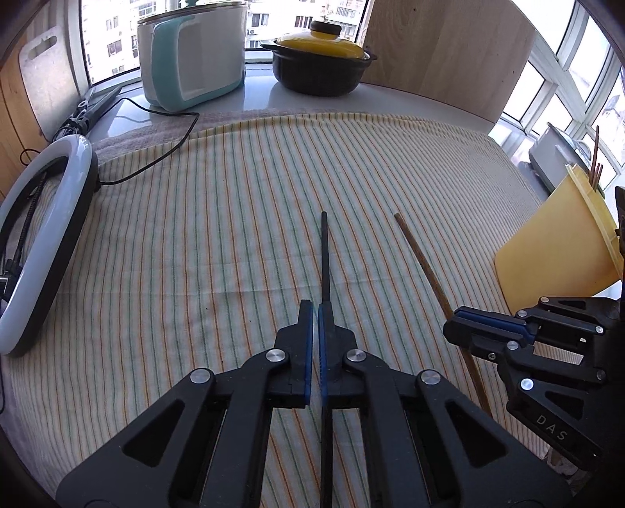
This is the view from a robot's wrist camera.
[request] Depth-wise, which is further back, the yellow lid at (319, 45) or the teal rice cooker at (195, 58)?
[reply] The yellow lid.
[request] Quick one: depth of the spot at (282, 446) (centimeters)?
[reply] 10.6 centimetres.
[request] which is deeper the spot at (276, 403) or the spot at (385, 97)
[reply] The spot at (385, 97).
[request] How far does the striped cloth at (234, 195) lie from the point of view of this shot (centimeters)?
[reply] 19.4 centimetres.
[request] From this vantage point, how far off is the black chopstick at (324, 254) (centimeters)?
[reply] 17.9 centimetres.
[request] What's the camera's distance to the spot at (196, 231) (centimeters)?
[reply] 16.9 centimetres.
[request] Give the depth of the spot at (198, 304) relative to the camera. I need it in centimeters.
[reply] 14.2 centimetres.
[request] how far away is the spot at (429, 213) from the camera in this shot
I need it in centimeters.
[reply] 22.7 centimetres.
